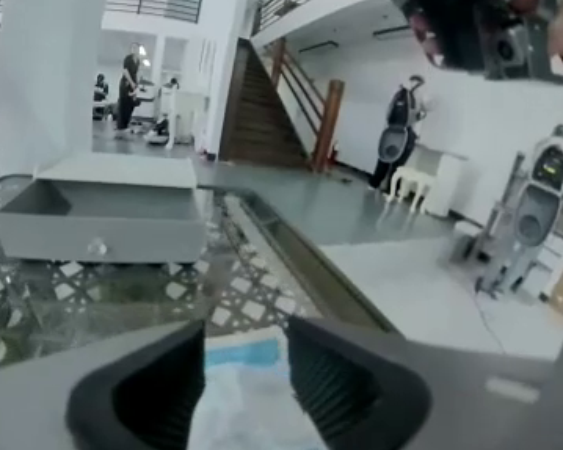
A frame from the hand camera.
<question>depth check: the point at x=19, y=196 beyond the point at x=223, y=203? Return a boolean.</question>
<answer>false</answer>
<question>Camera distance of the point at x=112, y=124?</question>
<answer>about 3.58 meters</answer>
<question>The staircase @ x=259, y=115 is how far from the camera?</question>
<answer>about 3.35 meters</answer>
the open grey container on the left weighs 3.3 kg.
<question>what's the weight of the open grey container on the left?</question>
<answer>3.3 kg</answer>
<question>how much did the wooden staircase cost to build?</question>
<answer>can't tell from the photo</answer>
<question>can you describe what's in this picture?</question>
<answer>a gripper's two black fingers point at a white and blue item on a patterned surface with an open grey box-like container, in a bright white room with a dark staircase, some people and some equipment in the background.</answer>
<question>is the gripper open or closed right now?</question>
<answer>the gripper is open, with a gap between its two black fingers.</answer>
